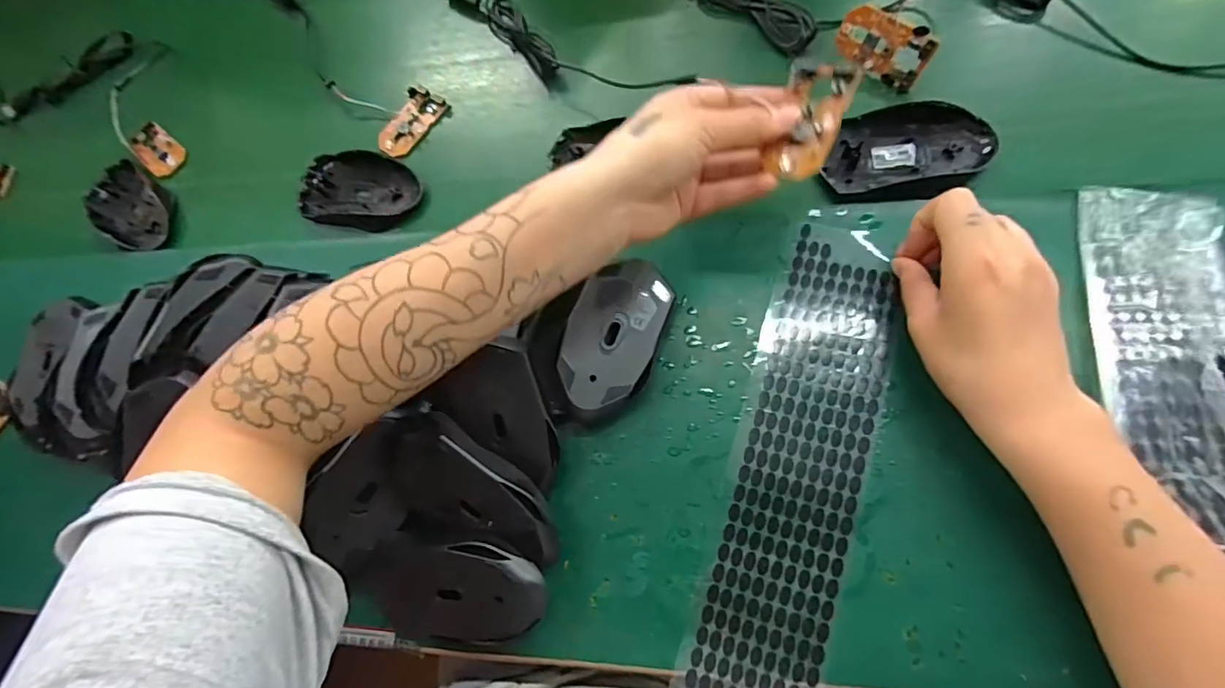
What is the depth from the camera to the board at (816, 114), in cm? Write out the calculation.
Edges: (830, 64), (792, 181)
Real size across the view ~ 6.8 cm
Size in pixels = sqrt((830 - 792)**2 + (181 - 64)**2) = 123 px
Focal length ~ 540 px
Distance = focal length * real size / size in pixels = 540 * 6.8 / 123 = 29.9 cm
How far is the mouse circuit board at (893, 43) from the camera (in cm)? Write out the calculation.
Edges: (843, 17), (926, 66)
Real size across the view ~ 7.2 cm
Size in pixels = sqrt((926 - 843)**2 + (66 - 17)**2) = 96 px
Distance = focal length * real size / size in pixels = 540 * 7.2 / 96 = 40.5 cm
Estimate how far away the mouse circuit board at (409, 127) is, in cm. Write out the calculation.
Edges: (432, 93), (390, 157)
Real size across the view ~ 6.7 cm
Size in pixels = sqrt((432 - 390)**2 + (157 - 93)**2) = 77 px
Distance = focal length * real size / size in pixels = 540 * 6.7 / 77 = 47.0 cm
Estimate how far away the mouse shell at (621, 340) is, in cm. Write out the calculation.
Edges: (639, 258), (580, 422)
Real size across the view ~ 11.7 cm
Size in pixels = sqrt((639 - 580)**2 + (422 - 258)**2) = 174 px
Distance = focal length * real size / size in pixels = 540 * 11.7 / 174 = 36.3 cm
